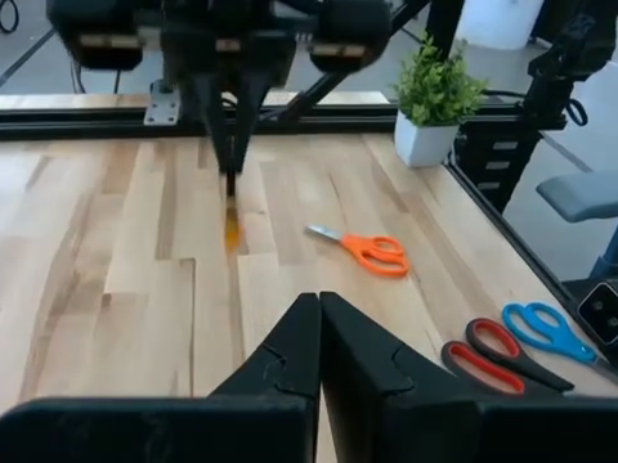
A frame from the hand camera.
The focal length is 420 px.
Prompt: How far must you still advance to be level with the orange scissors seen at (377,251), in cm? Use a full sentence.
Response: Depth-wise, along the approach, the orange scissors seen at (377,251) lies in front of the fingers by 33.2cm.

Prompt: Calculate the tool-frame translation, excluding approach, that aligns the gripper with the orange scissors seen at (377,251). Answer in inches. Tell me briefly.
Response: Move 3.8in right and 4.7in down.

